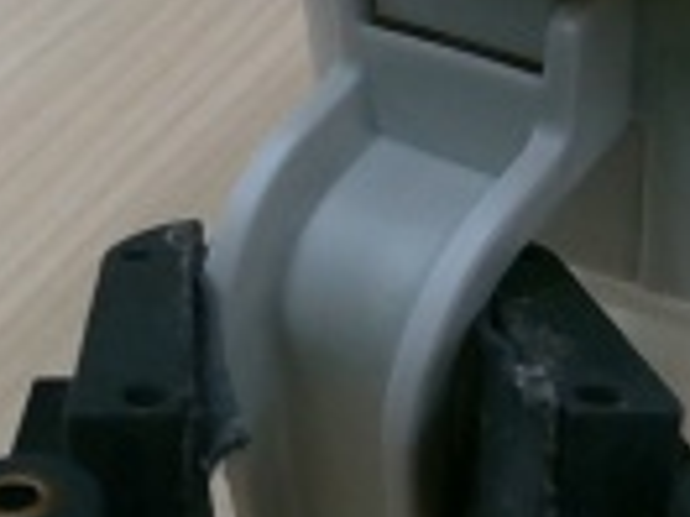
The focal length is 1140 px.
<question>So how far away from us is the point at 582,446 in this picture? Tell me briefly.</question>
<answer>The depth is 76 mm.</answer>
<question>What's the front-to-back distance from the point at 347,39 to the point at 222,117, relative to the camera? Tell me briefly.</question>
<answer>by 158 mm</answer>
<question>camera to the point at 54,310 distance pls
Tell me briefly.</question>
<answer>About 212 mm from the camera.</answer>
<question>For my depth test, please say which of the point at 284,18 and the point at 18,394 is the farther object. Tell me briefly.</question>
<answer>I'd go with the point at 284,18.</answer>
